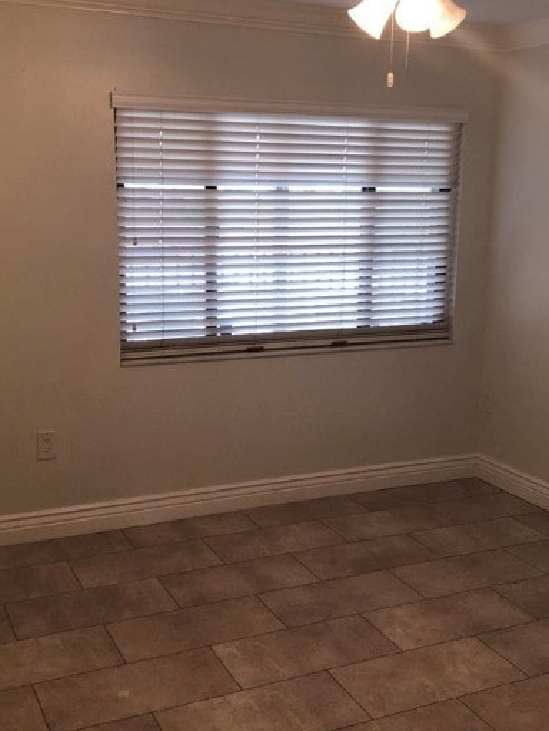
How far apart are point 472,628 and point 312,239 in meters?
2.01

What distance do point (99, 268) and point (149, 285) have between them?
257 millimetres

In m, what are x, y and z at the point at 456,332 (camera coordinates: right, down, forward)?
(1.01, -0.18, 4.76)

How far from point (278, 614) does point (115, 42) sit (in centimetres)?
249

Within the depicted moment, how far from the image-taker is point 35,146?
364cm

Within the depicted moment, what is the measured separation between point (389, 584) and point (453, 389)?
153 cm

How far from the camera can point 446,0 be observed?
235 cm

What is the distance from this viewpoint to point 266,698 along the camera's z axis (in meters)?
2.80

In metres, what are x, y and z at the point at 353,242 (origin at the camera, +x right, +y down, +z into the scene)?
(0.41, -0.64, 4.43)

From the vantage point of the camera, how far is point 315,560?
3.83 m

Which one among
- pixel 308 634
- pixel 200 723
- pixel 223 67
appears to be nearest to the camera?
pixel 200 723

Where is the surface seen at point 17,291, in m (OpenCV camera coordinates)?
(-1.12, -0.32, 3.73)

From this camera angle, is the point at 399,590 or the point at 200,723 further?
the point at 399,590

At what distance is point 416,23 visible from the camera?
91.4 inches

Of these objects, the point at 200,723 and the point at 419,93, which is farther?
the point at 419,93

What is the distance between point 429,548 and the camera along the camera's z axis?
398cm

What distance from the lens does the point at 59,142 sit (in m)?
3.68

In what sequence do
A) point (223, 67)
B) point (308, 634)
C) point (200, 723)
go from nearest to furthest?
point (200, 723) → point (308, 634) → point (223, 67)

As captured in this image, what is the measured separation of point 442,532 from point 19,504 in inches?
78.2

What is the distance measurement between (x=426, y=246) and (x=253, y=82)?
1.30 metres

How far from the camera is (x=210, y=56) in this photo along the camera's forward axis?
3.90 metres

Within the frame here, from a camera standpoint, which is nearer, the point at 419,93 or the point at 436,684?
the point at 436,684

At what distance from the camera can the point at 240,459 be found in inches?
172
